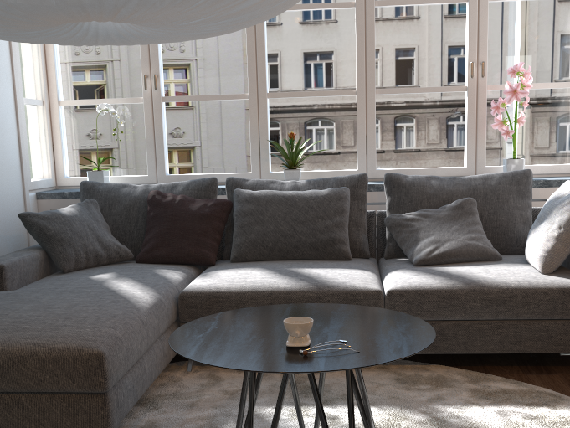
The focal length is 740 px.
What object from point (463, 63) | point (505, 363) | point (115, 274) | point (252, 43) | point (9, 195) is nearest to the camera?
point (505, 363)

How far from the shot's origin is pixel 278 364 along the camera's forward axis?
6.57ft

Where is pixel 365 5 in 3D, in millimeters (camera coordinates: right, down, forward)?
(498, -1284, 4713)

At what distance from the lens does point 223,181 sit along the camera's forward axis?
4.89 m

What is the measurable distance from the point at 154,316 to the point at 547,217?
194 centimetres

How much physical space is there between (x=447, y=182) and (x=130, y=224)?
181 centimetres

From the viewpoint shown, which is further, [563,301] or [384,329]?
[563,301]

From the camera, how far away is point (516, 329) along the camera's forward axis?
10.8 ft

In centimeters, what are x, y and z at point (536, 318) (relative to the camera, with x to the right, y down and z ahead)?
(113, 47, 329)

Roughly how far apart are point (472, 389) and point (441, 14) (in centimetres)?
5636

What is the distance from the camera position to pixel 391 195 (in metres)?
4.19

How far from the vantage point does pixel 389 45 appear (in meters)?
57.8

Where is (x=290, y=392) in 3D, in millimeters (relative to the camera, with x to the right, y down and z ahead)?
(22, 767, 3136)

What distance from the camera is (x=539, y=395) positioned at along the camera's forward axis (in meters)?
3.00

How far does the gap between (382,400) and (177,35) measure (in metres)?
1.63

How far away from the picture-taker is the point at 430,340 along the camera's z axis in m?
2.20

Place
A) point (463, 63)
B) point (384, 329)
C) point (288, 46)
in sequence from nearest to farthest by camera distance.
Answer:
1. point (384, 329)
2. point (463, 63)
3. point (288, 46)

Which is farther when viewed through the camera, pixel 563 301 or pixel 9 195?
pixel 9 195

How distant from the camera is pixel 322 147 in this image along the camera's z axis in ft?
197

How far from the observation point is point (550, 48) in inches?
2020

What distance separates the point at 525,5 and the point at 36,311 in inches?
2122

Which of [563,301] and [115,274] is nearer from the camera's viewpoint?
[563,301]

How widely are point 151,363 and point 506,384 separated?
5.01 ft
